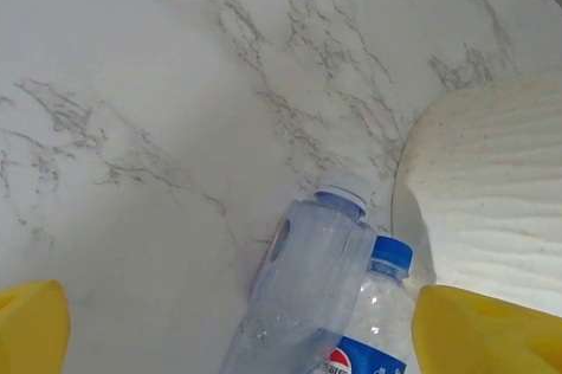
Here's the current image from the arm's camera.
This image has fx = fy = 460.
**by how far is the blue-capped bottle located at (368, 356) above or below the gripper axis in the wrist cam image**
down: 15.5 cm

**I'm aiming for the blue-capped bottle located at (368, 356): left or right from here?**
right

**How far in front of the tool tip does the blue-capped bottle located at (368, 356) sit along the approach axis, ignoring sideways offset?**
10.9 cm

